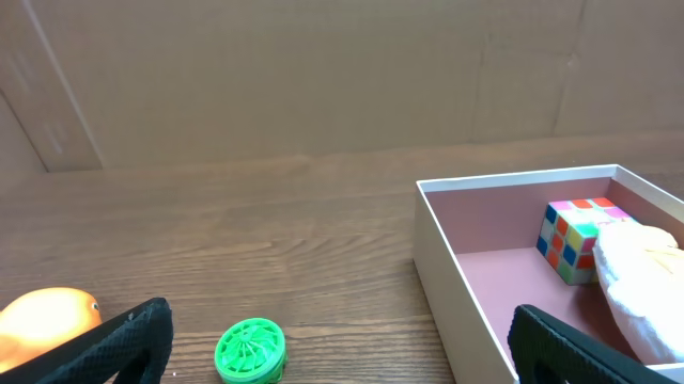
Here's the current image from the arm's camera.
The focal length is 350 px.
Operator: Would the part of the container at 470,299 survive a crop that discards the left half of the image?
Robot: yes
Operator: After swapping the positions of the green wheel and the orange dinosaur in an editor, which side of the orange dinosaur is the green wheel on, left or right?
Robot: left
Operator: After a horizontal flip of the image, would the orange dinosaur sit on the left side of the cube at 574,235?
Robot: no
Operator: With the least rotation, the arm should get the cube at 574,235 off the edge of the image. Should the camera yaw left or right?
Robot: left
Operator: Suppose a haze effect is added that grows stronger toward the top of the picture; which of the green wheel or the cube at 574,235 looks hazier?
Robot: the cube
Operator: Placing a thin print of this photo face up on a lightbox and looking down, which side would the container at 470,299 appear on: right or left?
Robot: right
